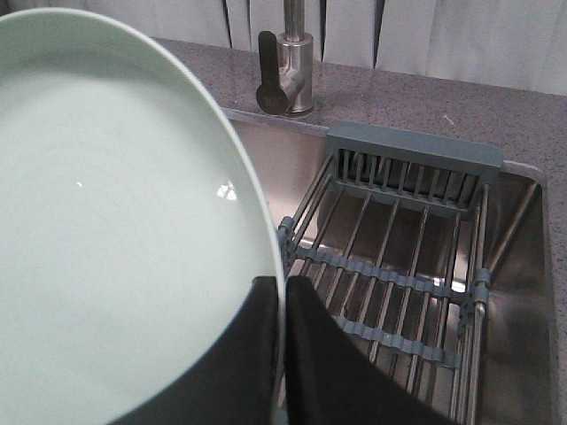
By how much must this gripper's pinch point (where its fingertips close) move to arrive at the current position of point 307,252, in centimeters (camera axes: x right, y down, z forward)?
(2.8, 3.0, 36.6)

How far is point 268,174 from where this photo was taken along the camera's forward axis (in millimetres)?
614

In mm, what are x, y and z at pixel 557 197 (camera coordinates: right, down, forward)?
(268, -2, 430)

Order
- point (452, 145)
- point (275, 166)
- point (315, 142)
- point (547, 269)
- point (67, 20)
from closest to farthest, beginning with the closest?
point (67, 20)
point (547, 269)
point (452, 145)
point (315, 142)
point (275, 166)

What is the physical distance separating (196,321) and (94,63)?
95mm

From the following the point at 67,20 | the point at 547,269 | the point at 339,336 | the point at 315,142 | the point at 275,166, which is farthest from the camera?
the point at 275,166

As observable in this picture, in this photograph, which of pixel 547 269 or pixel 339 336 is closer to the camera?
pixel 339 336

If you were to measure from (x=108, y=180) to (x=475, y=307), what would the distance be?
31.3 cm

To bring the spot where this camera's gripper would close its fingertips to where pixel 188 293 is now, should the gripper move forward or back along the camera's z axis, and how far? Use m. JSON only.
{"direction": "forward", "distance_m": 0.024}

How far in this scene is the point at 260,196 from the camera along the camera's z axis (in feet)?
0.412

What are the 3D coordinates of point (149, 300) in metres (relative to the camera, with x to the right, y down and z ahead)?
(-0.045, 0.034, 0.148)

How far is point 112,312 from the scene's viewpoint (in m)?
0.152

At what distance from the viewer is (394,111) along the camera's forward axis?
565 millimetres

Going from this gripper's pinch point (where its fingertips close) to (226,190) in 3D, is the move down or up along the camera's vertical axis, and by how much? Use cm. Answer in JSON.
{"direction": "up", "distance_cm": 3.3}

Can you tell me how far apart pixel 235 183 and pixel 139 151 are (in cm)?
3.7

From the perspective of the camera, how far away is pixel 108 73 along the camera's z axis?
5.97 inches

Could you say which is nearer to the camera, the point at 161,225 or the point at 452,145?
the point at 161,225

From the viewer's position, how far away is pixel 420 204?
21.12 inches

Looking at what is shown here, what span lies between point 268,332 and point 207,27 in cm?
72.2

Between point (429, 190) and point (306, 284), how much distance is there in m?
0.458

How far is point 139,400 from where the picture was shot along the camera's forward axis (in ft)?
0.473

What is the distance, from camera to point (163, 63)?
0.440 ft

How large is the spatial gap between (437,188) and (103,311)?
1.478 ft

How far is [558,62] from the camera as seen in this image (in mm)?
559

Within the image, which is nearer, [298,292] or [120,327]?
[298,292]

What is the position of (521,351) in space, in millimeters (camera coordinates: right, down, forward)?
(189, 121, 349)

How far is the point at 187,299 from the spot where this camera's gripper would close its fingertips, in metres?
0.039
